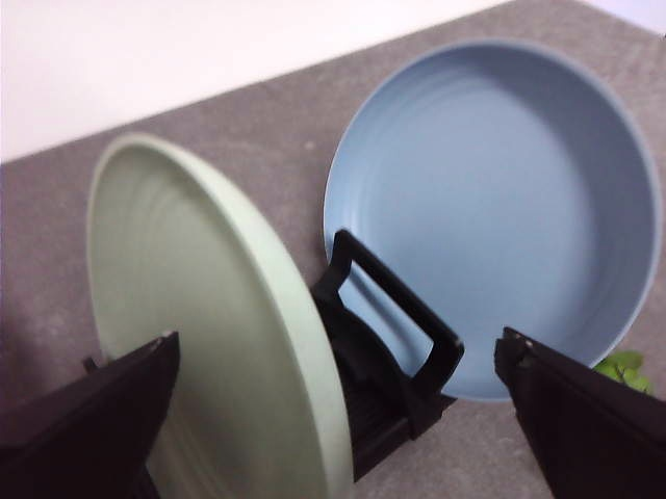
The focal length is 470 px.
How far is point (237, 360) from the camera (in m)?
0.18
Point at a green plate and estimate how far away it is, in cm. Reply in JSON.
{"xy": [203, 317], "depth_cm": 19.1}
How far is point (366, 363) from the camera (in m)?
0.31
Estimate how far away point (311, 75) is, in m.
0.59
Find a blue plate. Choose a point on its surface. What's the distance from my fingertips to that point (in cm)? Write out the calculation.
Where the fingertips would meet: at (344, 363), depth: about 12.3 cm
Blue plate: at (500, 208), depth: about 27.1 cm
Ahead = object depth - fingertip depth = 27.1 - 12.3 = 14.8 cm
Right of the fingertips: about 9.0 cm
Down from the fingertips: about -5.4 cm
Straight-line distance = sqrt(ahead^2 + right^2 + down^2) = sqrt(14.8^2 + 9.0^2 + (-5.4)^2) = 18.1 cm
